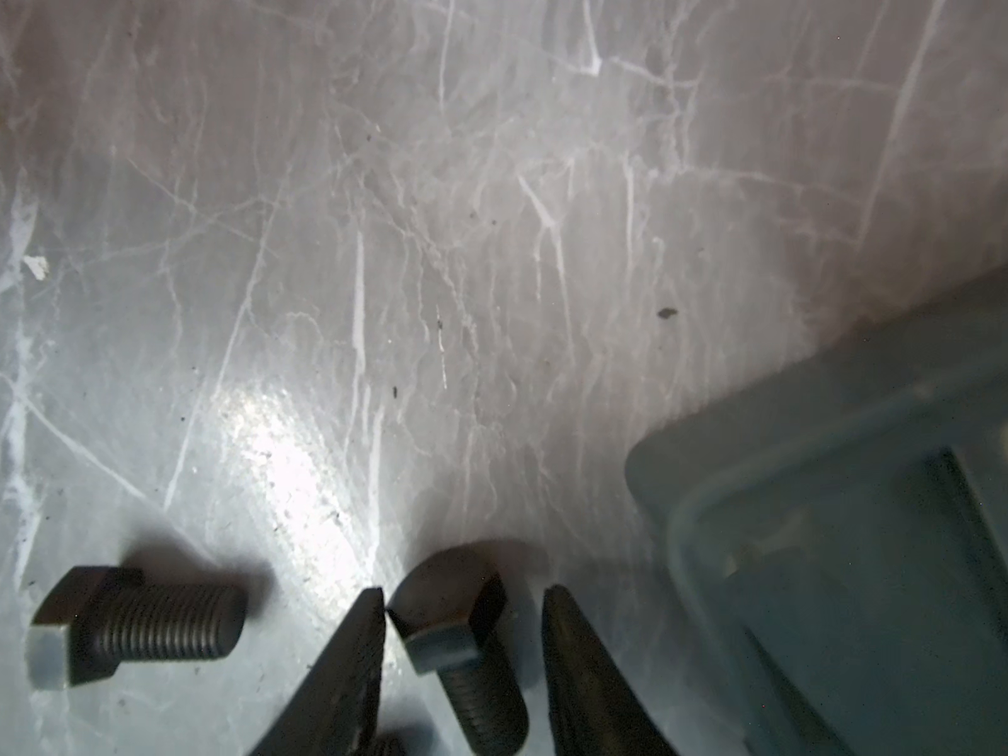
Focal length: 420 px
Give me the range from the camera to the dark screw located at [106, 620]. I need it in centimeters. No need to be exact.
10 cm

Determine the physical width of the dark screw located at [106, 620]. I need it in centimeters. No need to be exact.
2 cm

